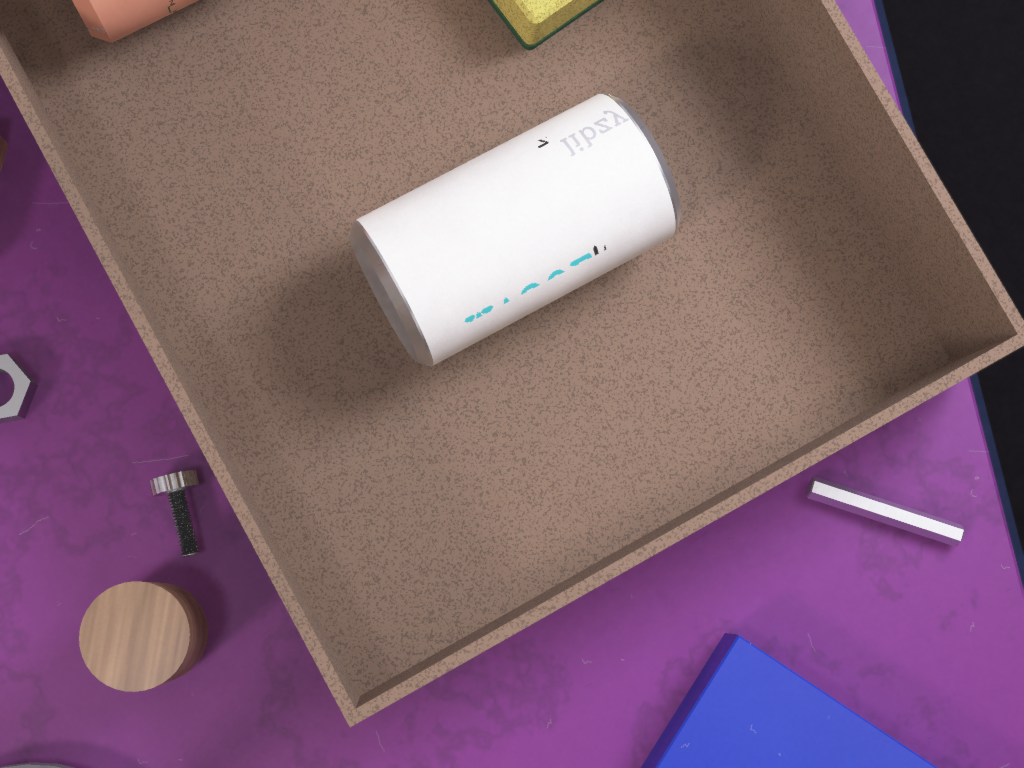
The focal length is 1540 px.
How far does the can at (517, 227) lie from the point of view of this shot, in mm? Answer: 594
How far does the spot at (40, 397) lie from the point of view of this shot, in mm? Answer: 640
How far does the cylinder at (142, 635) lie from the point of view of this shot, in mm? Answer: 574
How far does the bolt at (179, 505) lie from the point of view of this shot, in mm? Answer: 626
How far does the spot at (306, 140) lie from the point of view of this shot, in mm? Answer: 660
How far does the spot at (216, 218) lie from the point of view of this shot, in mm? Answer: 652
